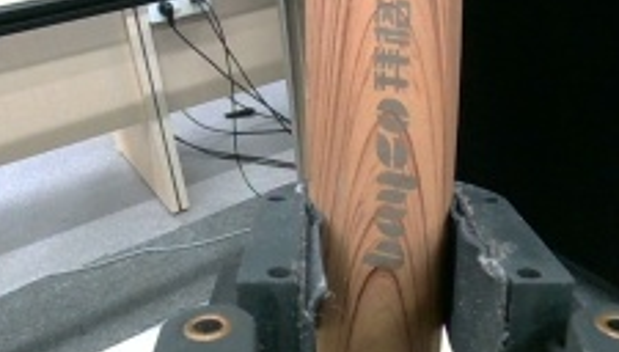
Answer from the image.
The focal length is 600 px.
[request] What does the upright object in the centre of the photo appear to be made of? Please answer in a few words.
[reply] Wood, or a wood-grained material
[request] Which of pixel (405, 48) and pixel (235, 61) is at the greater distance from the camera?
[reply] The more distant is pixel (235, 61).
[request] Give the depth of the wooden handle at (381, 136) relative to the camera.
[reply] It's about 0.096 meters away.
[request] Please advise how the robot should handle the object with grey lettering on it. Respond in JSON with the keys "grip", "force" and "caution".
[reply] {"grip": "Hold it from both sides with the padded jaw surfaces.", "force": "Moderate and steady, enough to prevent slipping.", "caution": "Avoid scraping the surface or the printed lettering."}
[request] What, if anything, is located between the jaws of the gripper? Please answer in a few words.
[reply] A brown, wood-grained object with grey lettering
